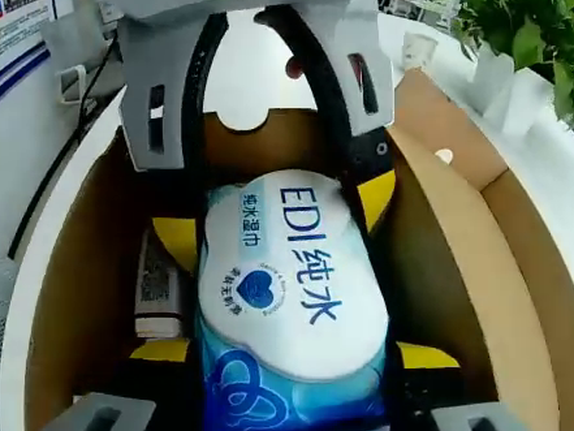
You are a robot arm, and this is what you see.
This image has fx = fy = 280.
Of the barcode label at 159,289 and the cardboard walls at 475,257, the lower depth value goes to the cardboard walls.
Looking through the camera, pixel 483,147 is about 17.5 centimetres away.
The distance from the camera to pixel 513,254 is 17.2 centimetres.
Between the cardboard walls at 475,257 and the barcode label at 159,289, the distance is 16.0 centimetres.
